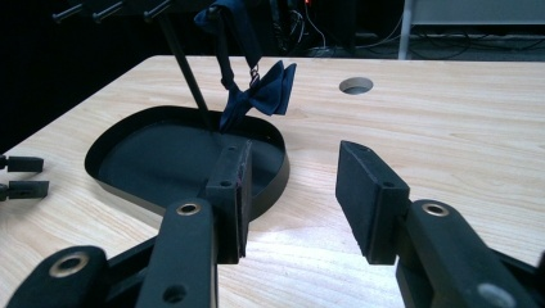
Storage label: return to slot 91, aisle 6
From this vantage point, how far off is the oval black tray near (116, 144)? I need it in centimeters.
About 43.4 cm.
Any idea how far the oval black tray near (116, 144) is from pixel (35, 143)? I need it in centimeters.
About 20.2 cm.
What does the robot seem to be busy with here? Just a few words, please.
Hanging or removing a bow tie
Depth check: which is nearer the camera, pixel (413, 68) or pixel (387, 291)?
Pixel (387, 291).
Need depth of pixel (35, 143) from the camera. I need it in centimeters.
About 50.5 cm.
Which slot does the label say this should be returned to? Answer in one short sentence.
It should be returned to slot 91.
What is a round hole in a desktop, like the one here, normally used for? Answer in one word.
Cables
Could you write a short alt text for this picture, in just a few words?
Navy bow tie hanging above black tray
